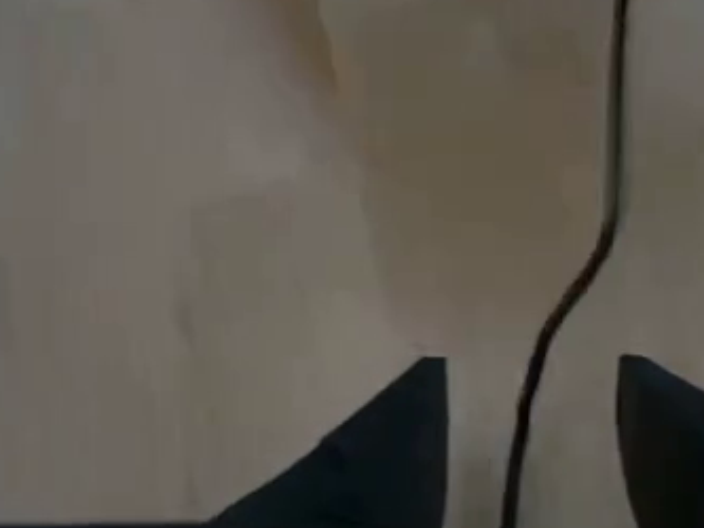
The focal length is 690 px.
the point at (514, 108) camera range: 0.160 metres.
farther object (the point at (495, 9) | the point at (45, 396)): The point at (495, 9).
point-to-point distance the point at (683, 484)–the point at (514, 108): 0.107 metres.
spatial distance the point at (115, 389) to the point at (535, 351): 0.083 metres.
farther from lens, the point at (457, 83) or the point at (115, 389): The point at (457, 83).
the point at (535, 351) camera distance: 0.127 metres.
